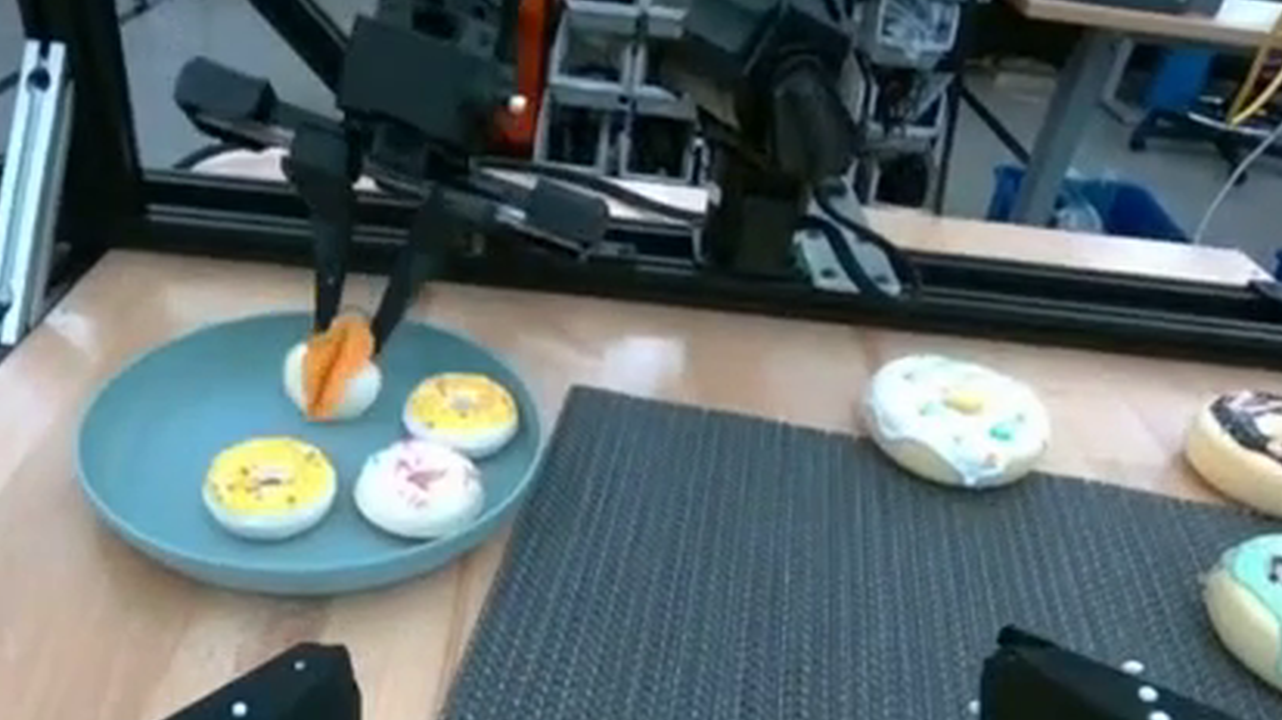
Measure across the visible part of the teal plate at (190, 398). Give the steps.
Real size ≈ 17.8 cm
Edge pixels: (79, 454), (538, 454)
Apparent size = 538 - 79 = 459 px
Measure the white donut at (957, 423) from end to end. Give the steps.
Real size ≈ 7.9 cm
Edge pixels: (864, 400), (1045, 445)
Apparent size = √((1045 - 864)² + (445 - 400)²) = 187 px
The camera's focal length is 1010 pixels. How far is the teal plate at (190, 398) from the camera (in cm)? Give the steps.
Distance = focal length · real size / apparent size = 1010 · 17.8 / 459 = 39.2 cm
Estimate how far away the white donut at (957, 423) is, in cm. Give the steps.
Distance = focal length · real size / apparent size = 1010 · 7.9 / 187 = 42.7 cm
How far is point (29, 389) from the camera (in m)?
0.442
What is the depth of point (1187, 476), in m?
0.471
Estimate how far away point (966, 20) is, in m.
1.877
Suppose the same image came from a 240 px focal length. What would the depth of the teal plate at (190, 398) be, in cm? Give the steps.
Distance = focal length · real size / apparent size = 240 · 17.8 / 459 = 9.3 cm
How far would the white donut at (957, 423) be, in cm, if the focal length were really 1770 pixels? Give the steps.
Distance = focal length · real size / apparent size = 1770 · 7.9 / 187 = 74.8 cm
